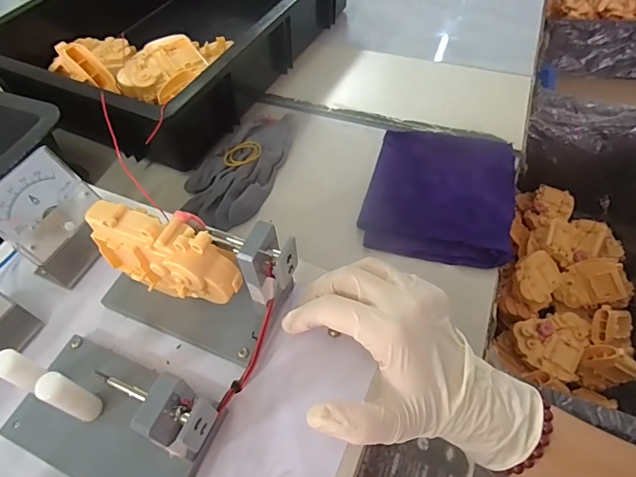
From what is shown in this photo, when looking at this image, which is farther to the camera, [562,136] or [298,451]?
[562,136]

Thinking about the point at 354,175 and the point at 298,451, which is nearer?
the point at 298,451

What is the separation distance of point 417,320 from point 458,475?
0.129 metres

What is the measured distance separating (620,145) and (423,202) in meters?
0.507

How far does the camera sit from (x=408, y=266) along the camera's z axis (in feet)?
1.315

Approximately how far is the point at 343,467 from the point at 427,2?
70.0 centimetres

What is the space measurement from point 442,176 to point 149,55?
1.142ft

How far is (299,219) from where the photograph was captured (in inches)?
17.06

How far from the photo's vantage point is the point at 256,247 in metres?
0.241

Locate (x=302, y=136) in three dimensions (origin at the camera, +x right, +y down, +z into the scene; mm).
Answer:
(-18, -116, 498)

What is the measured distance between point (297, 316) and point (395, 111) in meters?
0.627

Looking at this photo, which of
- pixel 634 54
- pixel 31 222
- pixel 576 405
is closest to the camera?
pixel 31 222

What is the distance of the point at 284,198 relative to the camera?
0.451 m

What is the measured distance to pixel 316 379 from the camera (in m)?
0.275

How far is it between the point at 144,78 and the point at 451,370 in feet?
1.366

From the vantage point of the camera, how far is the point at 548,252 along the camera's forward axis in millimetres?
733

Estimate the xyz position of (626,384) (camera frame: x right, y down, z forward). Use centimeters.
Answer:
(43.8, 20.8, 63.8)

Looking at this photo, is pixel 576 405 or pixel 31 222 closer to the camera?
pixel 31 222

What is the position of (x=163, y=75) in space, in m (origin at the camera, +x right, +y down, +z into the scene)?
(-0.167, -0.176, 0.468)

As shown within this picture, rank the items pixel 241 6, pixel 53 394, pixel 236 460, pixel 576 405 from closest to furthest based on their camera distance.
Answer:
pixel 53 394 → pixel 236 460 → pixel 576 405 → pixel 241 6

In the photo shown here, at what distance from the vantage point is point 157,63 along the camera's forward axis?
0.476 meters

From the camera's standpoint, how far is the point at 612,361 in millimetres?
620

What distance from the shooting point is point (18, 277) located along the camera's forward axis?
0.326 metres
